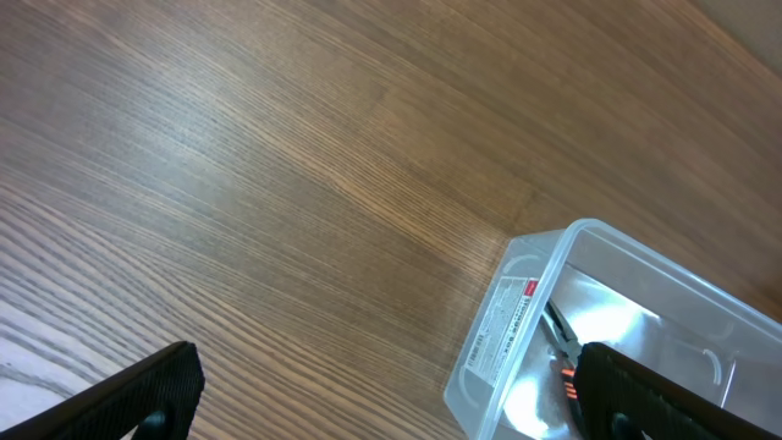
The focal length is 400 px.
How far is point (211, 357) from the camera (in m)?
0.30
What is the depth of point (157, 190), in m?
0.30
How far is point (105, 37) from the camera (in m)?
0.30
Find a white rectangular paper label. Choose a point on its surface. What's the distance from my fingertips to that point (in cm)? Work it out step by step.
Where the fingertips would meet: at (387, 361), depth ≈ 9.5 cm
White rectangular paper label: at (515, 291), depth ≈ 30.2 cm
Ahead = object depth - fingertip depth = 30.2 - 9.5 = 20.7 cm
Right of the fingertips ≈ 9.5 cm
Down from the fingertips ≈ 2.0 cm
Distance = sqrt(ahead^2 + right^2 + down^2) = sqrt(20.7^2 + 9.5^2 + 2.0^2) = 22.9 cm
